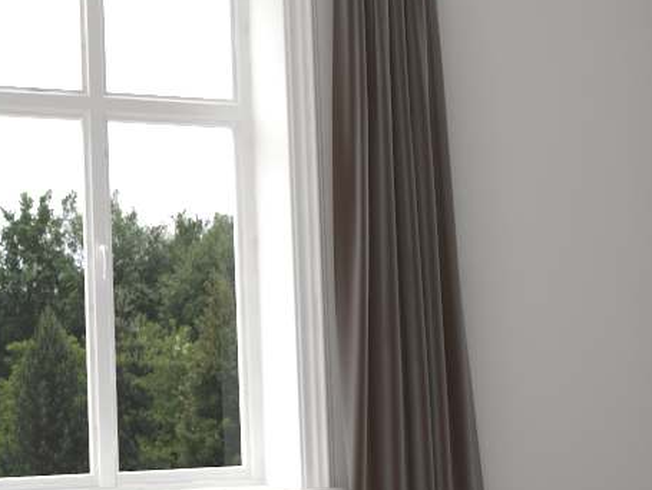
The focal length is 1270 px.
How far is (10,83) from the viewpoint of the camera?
4.10 m

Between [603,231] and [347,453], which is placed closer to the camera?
[347,453]

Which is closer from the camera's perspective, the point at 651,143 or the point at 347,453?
the point at 347,453

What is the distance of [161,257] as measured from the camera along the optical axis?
4257mm

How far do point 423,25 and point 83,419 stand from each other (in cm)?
170

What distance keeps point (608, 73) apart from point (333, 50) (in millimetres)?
1144

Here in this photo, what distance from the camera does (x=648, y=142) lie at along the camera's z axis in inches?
188

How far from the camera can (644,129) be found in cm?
478

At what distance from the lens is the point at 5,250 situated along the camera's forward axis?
158 inches

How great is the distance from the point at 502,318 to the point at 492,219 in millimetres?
339

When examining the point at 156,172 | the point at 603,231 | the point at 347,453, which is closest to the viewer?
the point at 347,453

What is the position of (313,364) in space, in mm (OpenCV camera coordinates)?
(-41, 383, 4072)

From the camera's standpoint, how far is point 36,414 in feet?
13.1

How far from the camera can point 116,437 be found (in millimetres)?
4080

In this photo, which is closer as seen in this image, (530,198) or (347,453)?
(347,453)

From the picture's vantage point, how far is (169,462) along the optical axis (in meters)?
4.17

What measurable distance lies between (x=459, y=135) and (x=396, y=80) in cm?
34

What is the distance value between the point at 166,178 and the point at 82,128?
33 centimetres

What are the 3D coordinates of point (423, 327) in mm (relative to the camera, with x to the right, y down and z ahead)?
(305, 262, 4058)

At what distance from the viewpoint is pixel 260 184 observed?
4356 millimetres

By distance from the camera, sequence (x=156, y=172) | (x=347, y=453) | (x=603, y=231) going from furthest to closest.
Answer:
(x=603, y=231)
(x=156, y=172)
(x=347, y=453)

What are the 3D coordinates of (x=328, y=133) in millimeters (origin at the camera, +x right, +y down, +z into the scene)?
(6, -358, 4196)

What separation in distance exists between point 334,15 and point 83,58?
2.73ft
